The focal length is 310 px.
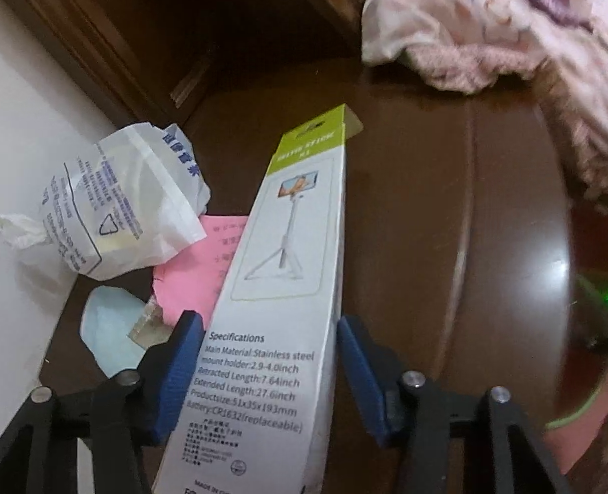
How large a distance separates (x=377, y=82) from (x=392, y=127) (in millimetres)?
67

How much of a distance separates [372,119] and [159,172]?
0.174 m

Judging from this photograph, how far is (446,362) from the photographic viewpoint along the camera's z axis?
145 millimetres

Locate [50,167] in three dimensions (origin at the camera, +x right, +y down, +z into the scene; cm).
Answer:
(-24.3, -7.8, 21.5)

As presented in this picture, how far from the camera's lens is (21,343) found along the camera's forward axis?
204 mm

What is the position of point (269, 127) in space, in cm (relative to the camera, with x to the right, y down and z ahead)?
(-3.1, -11.4, 27.5)

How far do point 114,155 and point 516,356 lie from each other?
0.291 m

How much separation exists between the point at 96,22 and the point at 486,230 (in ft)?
1.198

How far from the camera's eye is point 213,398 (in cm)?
10.5

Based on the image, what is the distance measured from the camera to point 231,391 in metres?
0.105

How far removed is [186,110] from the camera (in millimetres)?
319

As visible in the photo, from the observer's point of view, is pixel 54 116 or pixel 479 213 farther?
pixel 54 116

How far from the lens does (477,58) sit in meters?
0.213

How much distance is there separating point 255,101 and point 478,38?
255 mm

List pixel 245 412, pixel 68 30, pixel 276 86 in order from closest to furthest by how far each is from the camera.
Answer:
1. pixel 245 412
2. pixel 68 30
3. pixel 276 86

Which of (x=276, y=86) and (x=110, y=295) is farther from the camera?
(x=276, y=86)

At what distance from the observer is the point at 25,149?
0.606 ft

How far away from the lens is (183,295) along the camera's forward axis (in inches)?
6.85

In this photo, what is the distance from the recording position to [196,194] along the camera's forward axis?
0.182 m

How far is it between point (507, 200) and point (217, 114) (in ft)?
0.983

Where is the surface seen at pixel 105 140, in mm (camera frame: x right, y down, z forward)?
(-153, -84, 193)

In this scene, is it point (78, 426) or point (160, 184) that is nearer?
point (78, 426)

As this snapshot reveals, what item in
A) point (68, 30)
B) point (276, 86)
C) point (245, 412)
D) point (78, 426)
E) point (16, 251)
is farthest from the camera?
point (276, 86)
